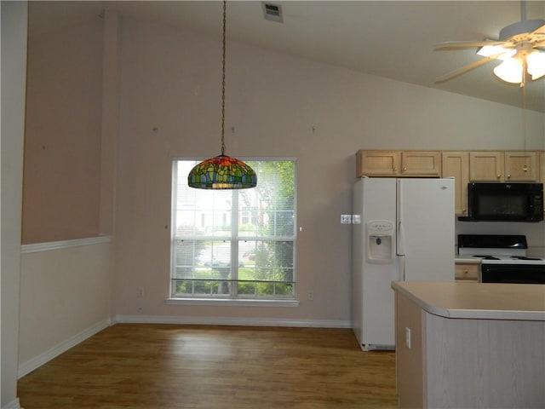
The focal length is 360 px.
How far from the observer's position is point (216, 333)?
4.20 m

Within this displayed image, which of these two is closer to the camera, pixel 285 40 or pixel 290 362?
pixel 290 362

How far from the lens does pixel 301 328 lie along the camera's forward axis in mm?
4469

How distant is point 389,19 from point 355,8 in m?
0.32

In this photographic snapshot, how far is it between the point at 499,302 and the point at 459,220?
264cm

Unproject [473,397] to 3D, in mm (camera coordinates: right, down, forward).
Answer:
(999, 961, 1801)

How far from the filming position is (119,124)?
4.74 m

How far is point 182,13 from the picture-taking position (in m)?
4.25

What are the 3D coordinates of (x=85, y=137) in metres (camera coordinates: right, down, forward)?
(-2.45, -0.88, 4.73)

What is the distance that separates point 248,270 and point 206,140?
1775 mm

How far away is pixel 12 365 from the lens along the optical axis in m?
2.47

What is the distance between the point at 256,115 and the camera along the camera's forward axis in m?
4.65

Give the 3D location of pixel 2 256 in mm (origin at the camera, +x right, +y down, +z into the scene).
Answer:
(-1781, 340, 2389)

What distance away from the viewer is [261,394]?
2.79 m

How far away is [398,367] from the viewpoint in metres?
2.37

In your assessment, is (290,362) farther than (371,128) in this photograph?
No

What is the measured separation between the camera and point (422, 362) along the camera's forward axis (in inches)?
71.8

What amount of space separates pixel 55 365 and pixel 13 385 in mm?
887

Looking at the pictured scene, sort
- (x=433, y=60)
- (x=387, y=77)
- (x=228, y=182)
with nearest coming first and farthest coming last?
(x=228, y=182), (x=433, y=60), (x=387, y=77)

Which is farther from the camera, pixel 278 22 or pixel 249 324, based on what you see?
pixel 249 324

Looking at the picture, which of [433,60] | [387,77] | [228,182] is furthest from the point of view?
[387,77]

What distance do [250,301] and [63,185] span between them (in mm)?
2884

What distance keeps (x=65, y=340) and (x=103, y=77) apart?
10.4 feet
